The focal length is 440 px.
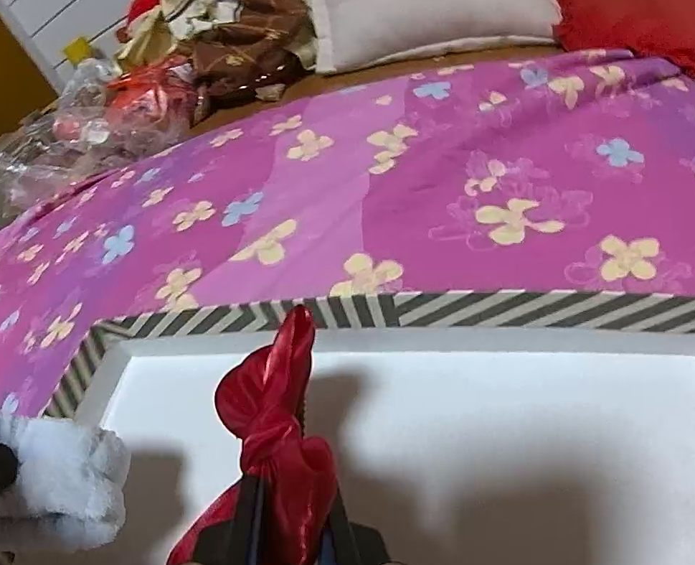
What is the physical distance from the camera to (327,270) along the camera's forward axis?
25.2cm

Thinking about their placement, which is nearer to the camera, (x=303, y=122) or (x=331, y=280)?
(x=331, y=280)

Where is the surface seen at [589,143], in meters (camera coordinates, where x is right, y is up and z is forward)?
(0.180, 0.110, 0.279)

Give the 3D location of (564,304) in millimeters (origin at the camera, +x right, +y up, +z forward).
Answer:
(84, -4, 157)

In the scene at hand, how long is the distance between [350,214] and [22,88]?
117.1 cm

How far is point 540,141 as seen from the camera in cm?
28.9

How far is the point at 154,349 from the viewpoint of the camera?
9.36 inches

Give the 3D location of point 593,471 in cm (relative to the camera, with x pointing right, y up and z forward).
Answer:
(9.5, -6.3, 13.5)

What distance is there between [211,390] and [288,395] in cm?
10.4

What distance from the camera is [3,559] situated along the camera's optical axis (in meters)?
0.145

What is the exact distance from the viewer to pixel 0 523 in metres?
0.115

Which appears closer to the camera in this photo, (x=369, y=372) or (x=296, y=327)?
(x=296, y=327)

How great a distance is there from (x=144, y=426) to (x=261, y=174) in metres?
0.248

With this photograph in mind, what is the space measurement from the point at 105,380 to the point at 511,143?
0.312 meters

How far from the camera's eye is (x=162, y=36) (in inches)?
28.54

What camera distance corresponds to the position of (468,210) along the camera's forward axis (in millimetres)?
261

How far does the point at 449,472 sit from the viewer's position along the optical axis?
152 mm

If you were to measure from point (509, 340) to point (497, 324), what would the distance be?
0.43 inches

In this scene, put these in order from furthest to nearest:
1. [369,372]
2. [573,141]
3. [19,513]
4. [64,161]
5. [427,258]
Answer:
[64,161], [573,141], [427,258], [369,372], [19,513]

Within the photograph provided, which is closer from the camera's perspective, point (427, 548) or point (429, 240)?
point (427, 548)

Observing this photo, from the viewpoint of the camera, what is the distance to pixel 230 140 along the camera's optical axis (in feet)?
1.583

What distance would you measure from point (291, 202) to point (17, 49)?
1084 mm

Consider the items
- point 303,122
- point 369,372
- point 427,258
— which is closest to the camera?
point 369,372
